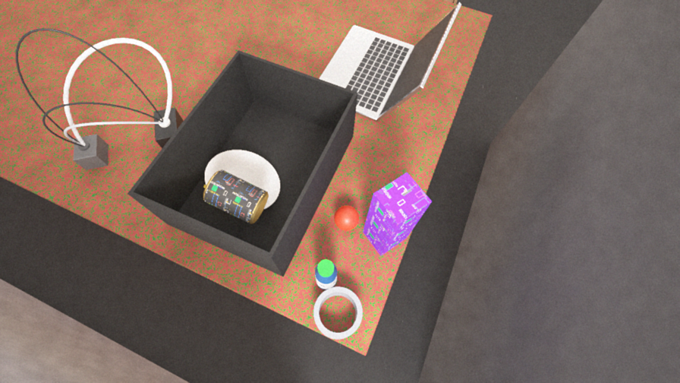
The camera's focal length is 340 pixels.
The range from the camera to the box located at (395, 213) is 57.6 cm.
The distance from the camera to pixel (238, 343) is 123.7 cm.
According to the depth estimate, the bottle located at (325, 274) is 62.2 cm from the camera.
